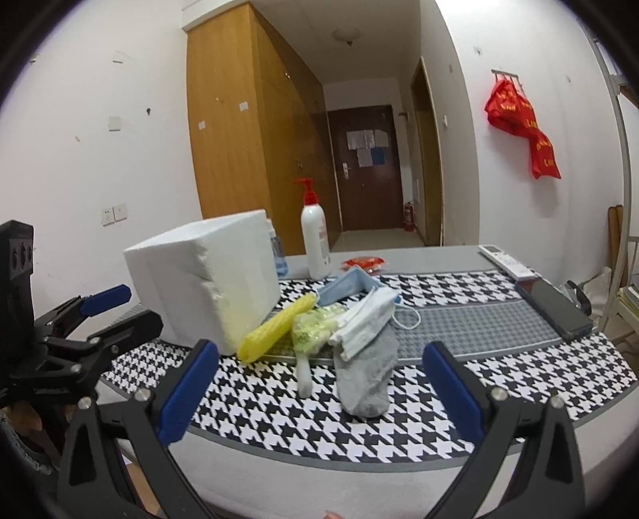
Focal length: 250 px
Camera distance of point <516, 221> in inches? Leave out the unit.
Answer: 42
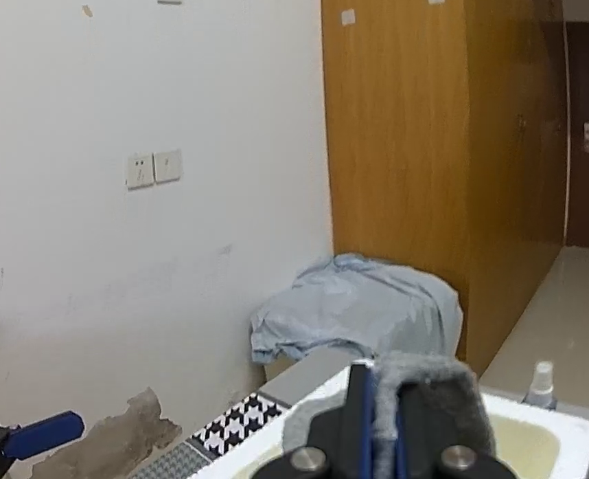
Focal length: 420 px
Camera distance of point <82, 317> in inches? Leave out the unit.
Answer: 39
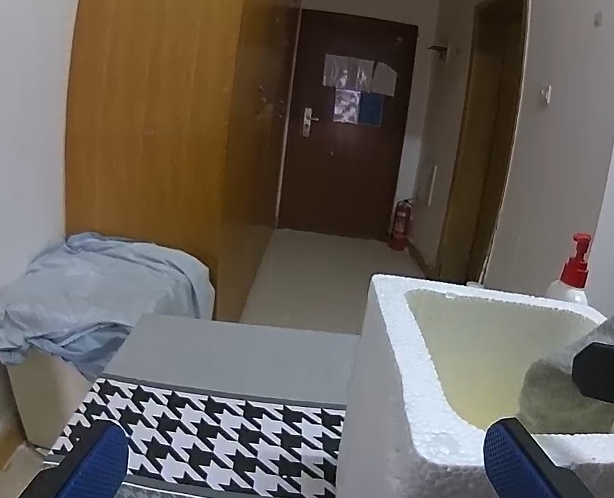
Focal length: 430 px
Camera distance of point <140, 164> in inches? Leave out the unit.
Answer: 52
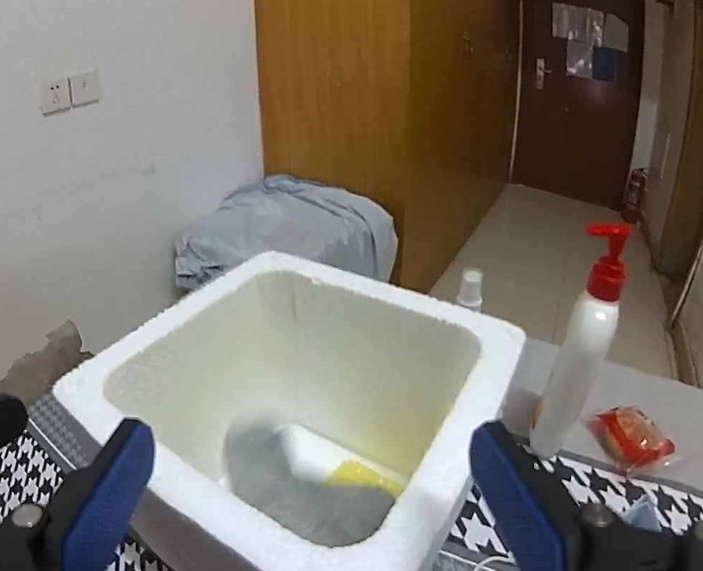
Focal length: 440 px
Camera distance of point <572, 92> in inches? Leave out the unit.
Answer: 116
